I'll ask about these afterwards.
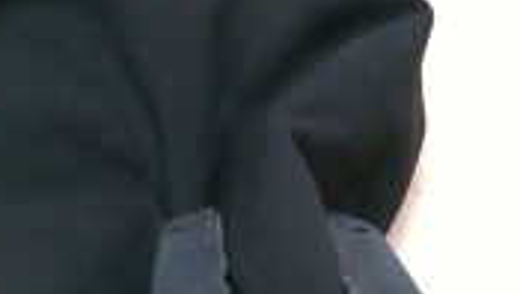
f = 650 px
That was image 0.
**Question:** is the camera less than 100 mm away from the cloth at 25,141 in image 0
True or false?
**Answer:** False

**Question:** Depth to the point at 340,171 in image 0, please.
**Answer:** 133 mm

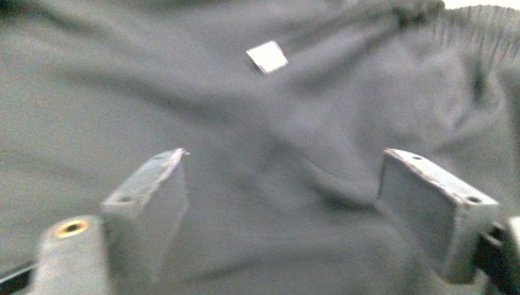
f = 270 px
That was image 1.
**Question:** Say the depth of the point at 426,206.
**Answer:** 73 mm

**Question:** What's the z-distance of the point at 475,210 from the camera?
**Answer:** 62 mm

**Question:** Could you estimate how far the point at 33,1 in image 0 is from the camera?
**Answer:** 151 mm

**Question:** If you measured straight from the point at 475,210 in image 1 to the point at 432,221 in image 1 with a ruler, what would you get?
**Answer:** 12 mm

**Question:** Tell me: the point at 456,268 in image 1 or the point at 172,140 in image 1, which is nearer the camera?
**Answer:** The point at 456,268 in image 1

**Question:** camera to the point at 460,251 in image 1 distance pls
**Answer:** 65 mm

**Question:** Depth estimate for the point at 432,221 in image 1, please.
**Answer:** 72 mm

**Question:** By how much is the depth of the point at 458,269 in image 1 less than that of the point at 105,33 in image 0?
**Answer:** 78 mm

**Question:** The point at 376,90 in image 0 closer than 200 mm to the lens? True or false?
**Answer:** True

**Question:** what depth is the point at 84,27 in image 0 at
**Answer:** 147 mm

